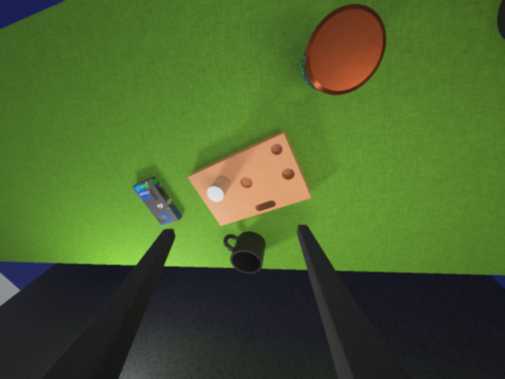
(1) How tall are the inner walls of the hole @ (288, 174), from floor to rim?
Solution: 0.019 meters.
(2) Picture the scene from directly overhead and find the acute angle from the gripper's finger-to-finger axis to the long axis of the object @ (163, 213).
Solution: 67 degrees.
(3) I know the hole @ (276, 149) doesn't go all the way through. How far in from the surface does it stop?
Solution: 0.016 meters.
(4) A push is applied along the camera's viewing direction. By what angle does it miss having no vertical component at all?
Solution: 59 degrees.
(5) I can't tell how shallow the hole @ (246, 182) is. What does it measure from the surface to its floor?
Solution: 0.010 meters.
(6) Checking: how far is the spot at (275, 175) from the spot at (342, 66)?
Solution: 0.193 meters.
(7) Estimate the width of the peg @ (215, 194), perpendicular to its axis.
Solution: 0.030 meters.
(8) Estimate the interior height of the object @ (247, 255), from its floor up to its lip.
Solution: 0.056 meters.
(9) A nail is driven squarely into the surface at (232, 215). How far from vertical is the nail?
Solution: 0 degrees.
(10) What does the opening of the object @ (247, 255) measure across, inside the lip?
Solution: 0.062 meters.
